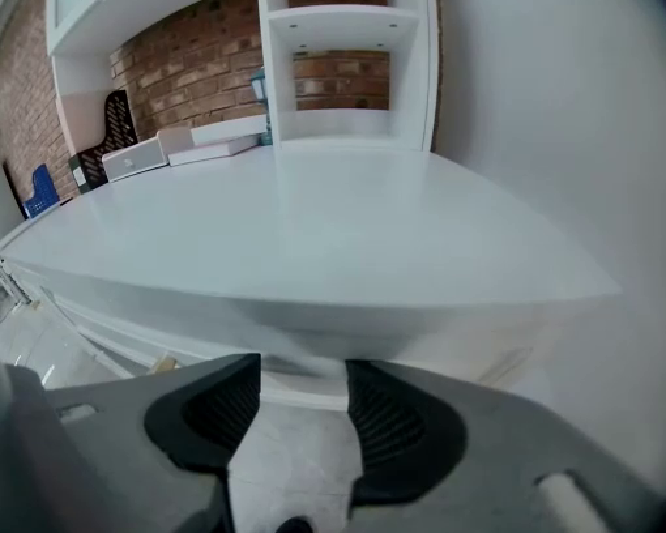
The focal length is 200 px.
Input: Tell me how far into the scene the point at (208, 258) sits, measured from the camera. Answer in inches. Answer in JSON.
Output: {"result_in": 3.2}
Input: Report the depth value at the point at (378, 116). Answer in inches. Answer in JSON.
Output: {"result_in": 18.2}
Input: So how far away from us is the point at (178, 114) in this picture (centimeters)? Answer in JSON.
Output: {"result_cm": 46.1}
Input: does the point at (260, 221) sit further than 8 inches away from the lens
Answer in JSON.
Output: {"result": false}
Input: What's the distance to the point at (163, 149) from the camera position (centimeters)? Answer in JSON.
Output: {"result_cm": 30.6}
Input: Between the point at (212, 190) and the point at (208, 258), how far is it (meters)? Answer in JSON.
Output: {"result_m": 0.083}
